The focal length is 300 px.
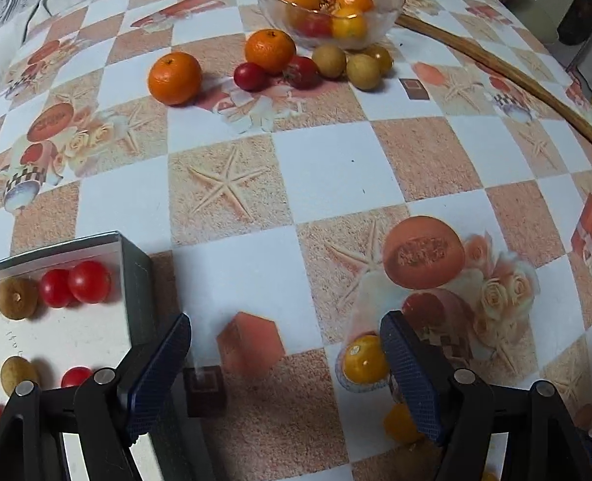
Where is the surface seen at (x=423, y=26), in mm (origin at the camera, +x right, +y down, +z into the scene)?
(133, -217, 234)

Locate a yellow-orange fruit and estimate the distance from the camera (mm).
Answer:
[364,358], 127 mm

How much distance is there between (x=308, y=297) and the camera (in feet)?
0.480

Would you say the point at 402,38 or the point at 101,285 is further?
the point at 402,38

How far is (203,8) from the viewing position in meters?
0.238

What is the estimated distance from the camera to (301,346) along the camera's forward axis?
0.138 meters

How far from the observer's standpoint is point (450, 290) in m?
0.151

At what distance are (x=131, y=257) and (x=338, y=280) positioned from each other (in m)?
0.099

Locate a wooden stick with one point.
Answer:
(529, 87)

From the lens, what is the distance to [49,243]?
147 millimetres

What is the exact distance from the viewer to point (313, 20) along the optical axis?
0.175 meters

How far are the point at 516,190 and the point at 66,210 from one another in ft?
1.024

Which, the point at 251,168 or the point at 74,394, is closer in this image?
the point at 74,394

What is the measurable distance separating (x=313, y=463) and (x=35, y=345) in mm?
165

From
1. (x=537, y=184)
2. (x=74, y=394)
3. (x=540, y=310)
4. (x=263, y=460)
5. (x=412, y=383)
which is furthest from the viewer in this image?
(x=537, y=184)

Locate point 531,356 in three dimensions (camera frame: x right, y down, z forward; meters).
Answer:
(0.148, 0.073, 0.138)

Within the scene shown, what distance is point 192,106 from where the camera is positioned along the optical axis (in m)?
0.186

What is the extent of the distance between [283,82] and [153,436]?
22.2 cm

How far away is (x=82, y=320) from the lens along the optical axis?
13.0cm
